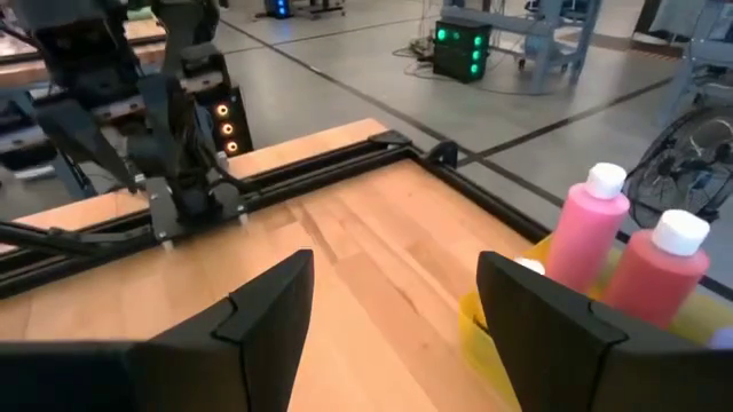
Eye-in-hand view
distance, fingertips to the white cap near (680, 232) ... 10.3 in.
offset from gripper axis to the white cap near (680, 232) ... Right 8.4 in, down 2.2 in.
